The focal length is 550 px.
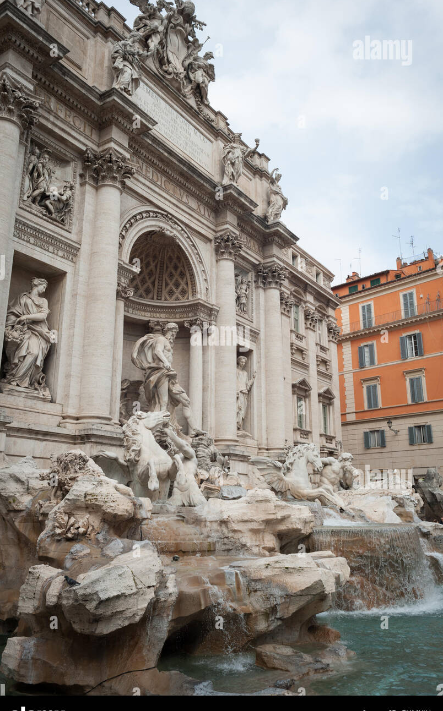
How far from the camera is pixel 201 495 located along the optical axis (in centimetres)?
1054

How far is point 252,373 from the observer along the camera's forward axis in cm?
1973

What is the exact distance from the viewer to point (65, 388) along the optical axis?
41.6 feet

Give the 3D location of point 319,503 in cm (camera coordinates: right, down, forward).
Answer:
(240, 363, 1348)

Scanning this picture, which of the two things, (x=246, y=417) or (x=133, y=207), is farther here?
(x=246, y=417)

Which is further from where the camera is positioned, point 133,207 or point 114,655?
point 133,207

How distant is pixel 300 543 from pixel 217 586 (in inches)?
153

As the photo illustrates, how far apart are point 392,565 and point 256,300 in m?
12.4

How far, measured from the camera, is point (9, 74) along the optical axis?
11803 mm

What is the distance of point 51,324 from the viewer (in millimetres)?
12977

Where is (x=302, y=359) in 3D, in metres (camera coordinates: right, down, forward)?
(3.66, 0.19, 24.79)

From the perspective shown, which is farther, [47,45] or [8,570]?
[47,45]

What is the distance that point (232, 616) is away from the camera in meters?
6.32

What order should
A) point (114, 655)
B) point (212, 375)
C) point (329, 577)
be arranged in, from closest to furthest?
point (114, 655), point (329, 577), point (212, 375)

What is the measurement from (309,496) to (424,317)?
716 inches

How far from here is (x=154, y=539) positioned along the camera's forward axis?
803 centimetres

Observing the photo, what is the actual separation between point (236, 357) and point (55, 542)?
1217 cm

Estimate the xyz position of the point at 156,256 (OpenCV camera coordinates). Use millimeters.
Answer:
(-2069, -3161, 17631)

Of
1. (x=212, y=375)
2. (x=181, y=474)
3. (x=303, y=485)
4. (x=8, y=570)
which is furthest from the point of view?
(x=212, y=375)

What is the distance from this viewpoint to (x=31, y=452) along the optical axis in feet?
37.3

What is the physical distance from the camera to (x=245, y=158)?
2131 cm

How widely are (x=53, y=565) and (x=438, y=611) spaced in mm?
6713
